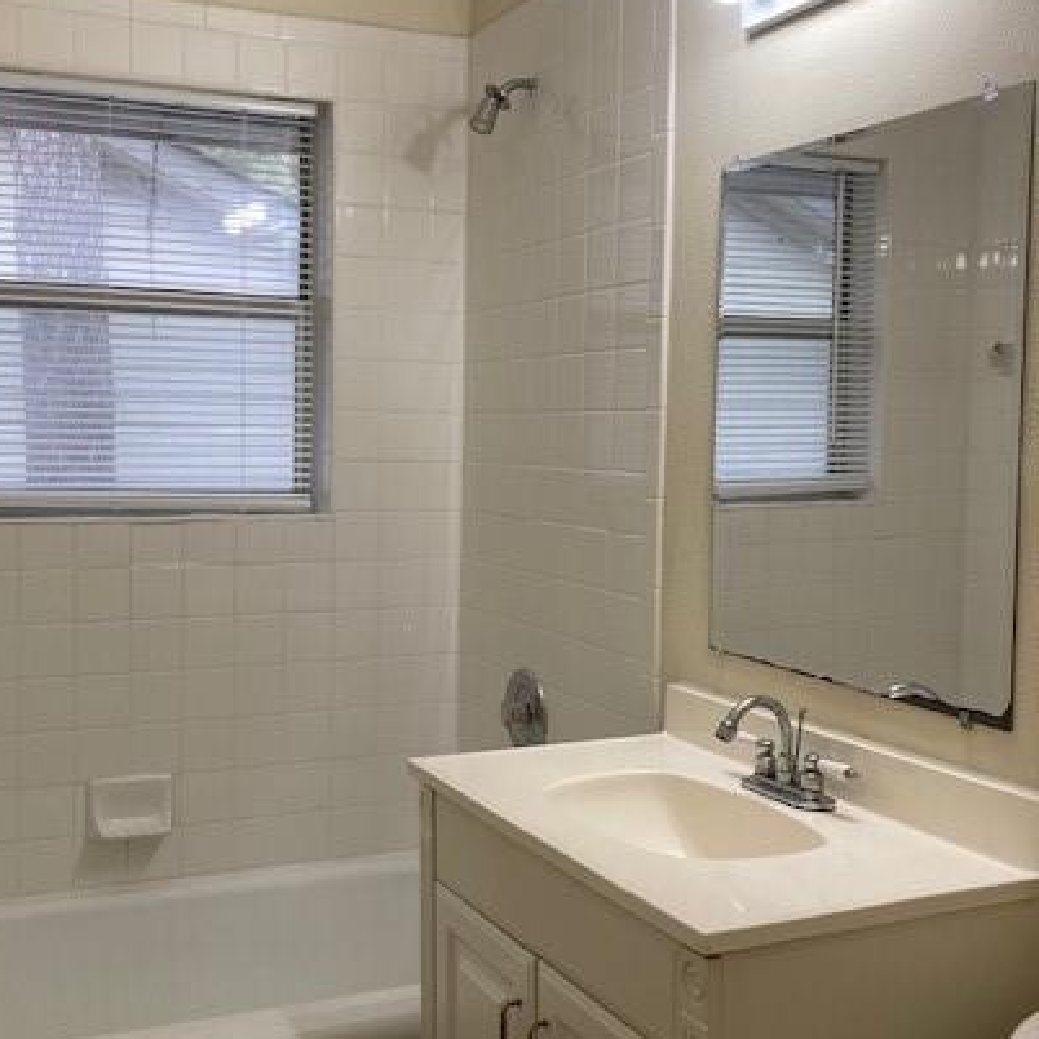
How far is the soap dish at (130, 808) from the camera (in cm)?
273.1
